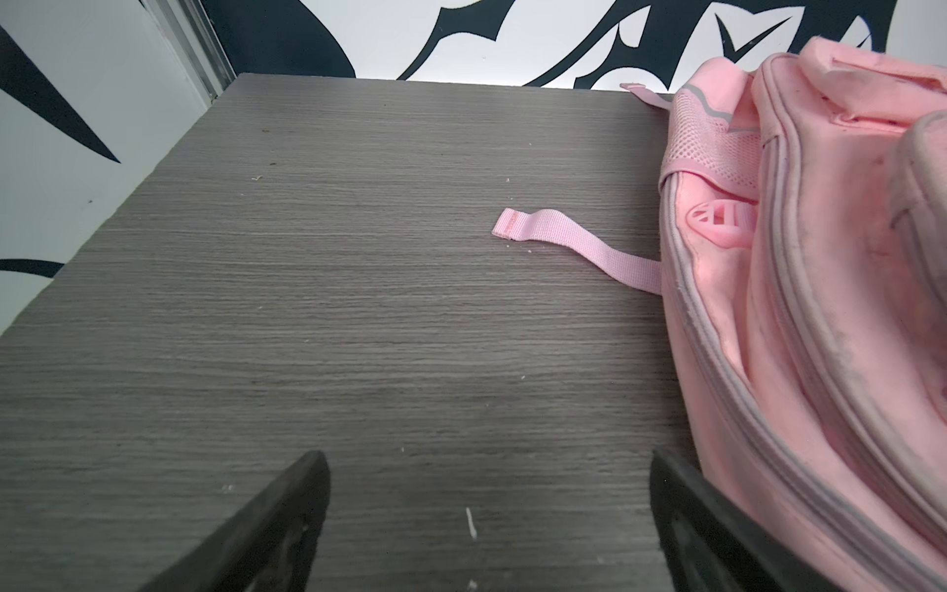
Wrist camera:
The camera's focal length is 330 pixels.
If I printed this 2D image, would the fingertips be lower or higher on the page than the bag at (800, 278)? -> Lower.
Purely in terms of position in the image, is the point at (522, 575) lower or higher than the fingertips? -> Lower.
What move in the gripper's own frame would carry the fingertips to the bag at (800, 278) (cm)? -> 13.0 cm right, 2.9 cm up and 5.9 cm forward.
